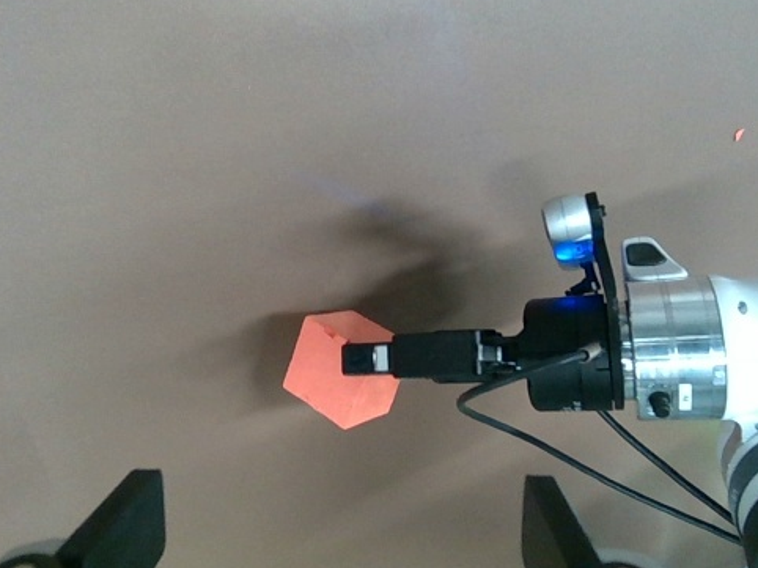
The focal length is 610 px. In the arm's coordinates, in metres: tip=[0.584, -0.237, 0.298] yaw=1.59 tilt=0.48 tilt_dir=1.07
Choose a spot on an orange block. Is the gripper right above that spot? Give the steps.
Orange block: at (351, 402)
Spot straight below the gripper: (187, 246)
Gap right in the picture ≈ 0.085 m
Gap up in the picture ≈ -0.100 m
Picture right, in the arm's axes = (cos(yaw), sin(yaw)) = (cos(1.59), sin(1.59)) = (-0.019, 1.000)
Picture up, in the arm's axes = (-sin(yaw), cos(yaw)) = (-1.000, -0.019)
Move = gap right × picture right + gap up × picture up = 0.085 × (-0.019, 1.000) + (-0.100) × (-1.000, -0.019) = (0.098, 0.087) m
Target = tip + move = (0.584, -0.237) + (0.098, 0.087) = (0.682, -0.150) m
Distance to move = √(0.098² + 0.087²) = 0.131 m
Lined up (within 0.02 m)? 0.131 ≥ 0.02, so no
